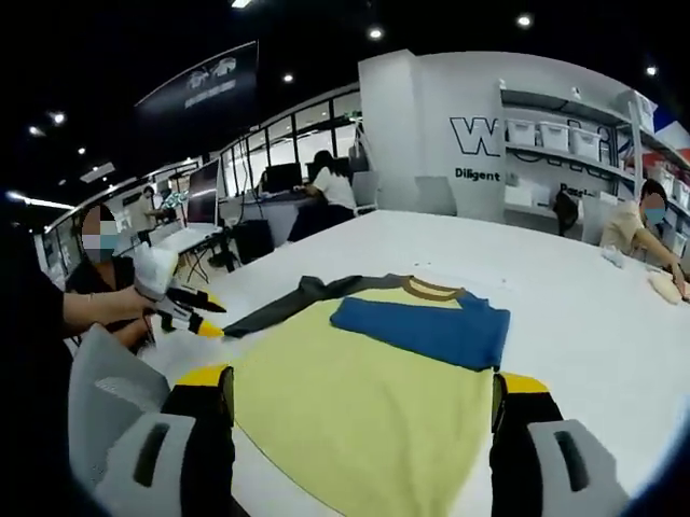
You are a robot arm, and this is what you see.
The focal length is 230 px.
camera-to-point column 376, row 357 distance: 0.3 metres
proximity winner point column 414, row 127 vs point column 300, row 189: point column 414, row 127
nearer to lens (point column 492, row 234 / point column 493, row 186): point column 492, row 234
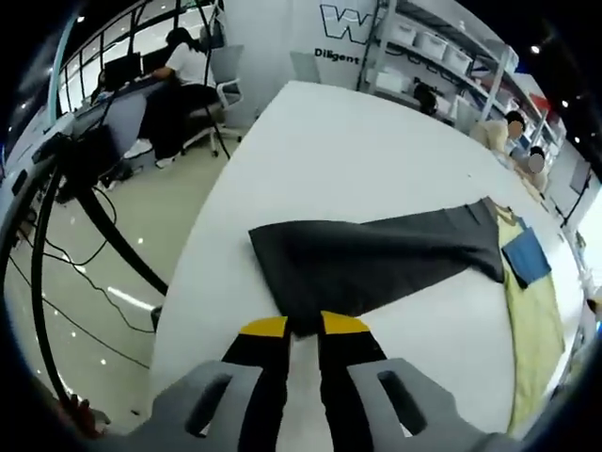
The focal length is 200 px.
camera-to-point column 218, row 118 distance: 1.7 metres
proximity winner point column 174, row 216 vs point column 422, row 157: point column 422, row 157
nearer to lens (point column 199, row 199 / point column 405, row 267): point column 405, row 267
